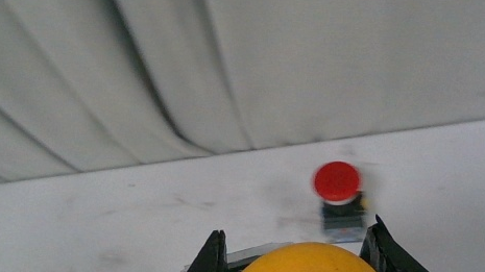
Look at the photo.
What's the red-capped button's width?
3.5 cm
I want to know how far the red-capped button is from the camera.
32.5 cm
